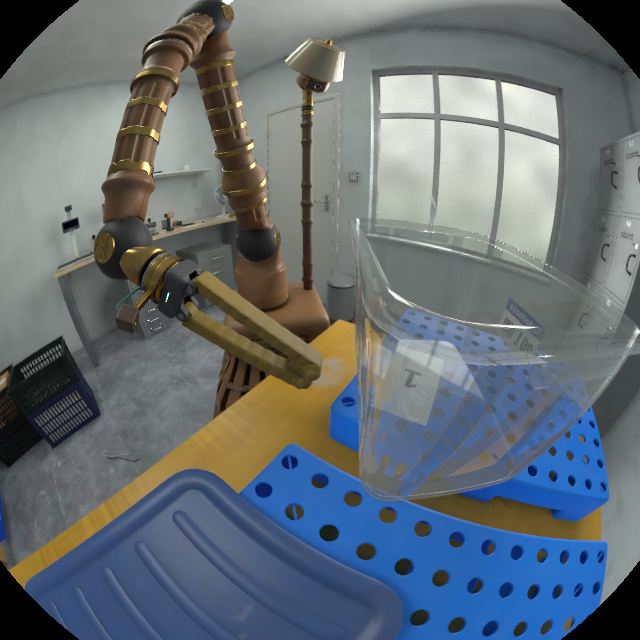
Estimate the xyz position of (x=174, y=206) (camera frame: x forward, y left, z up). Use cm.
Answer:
(217.7, 164.8, 128.5)

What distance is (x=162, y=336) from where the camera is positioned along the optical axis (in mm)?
1894

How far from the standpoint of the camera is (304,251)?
0.881m

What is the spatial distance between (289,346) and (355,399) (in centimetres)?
14.3

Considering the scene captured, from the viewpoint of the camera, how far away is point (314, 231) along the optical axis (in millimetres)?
2153

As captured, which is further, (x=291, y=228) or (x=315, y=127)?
(x=291, y=228)

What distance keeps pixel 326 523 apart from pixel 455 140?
81.37 inches

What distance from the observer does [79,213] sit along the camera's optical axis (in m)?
1.289

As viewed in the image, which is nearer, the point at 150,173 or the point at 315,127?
the point at 150,173

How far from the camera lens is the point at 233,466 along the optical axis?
319 millimetres

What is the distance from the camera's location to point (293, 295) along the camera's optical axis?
0.906 meters

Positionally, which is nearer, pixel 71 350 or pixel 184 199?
pixel 71 350

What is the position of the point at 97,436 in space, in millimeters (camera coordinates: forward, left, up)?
(906, 1370, -717)

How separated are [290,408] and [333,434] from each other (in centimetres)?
10.6

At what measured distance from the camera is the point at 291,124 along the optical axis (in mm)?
1745

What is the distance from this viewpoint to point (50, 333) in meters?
1.288

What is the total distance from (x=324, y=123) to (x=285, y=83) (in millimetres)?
725

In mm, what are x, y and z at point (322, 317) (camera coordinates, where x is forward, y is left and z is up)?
(781, -8, 8)

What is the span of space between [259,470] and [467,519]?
0.331 m

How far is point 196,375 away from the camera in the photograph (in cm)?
149.5

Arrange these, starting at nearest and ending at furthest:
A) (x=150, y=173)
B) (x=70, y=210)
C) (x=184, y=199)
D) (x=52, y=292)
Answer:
(x=150, y=173), (x=70, y=210), (x=52, y=292), (x=184, y=199)

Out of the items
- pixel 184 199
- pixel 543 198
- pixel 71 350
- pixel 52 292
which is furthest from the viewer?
pixel 184 199

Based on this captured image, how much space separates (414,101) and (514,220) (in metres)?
1.167
